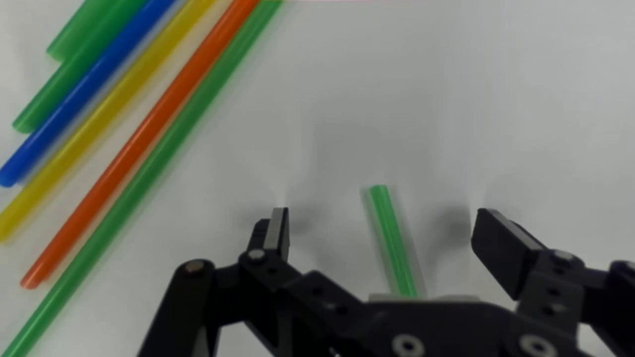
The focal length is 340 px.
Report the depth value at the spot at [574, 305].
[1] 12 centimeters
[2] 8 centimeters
2
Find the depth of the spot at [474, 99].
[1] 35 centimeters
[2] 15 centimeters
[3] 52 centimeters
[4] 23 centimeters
2
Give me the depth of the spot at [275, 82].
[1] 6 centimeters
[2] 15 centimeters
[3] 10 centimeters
2
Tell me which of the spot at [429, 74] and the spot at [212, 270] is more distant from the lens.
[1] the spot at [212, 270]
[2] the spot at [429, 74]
2
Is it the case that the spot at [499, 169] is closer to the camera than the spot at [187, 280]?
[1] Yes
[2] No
2
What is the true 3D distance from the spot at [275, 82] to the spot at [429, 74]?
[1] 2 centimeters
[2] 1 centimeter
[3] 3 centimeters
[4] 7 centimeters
4
